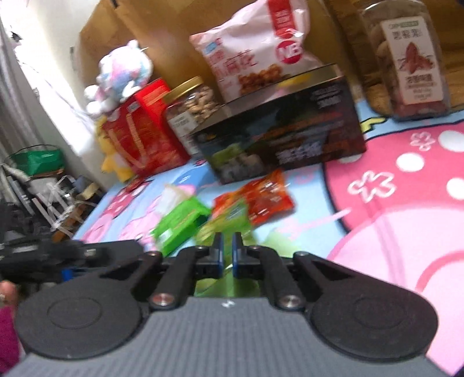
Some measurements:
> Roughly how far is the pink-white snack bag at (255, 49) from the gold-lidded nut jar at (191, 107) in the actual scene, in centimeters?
15.5 cm.
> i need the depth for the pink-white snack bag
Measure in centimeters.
29.5 cm.
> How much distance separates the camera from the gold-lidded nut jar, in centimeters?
37.2 cm.
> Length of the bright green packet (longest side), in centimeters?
7.6 cm.
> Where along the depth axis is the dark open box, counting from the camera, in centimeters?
21.9 cm.
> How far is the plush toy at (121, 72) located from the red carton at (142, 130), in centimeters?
14.6 cm.
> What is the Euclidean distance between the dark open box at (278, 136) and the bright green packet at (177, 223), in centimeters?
14.8 cm.
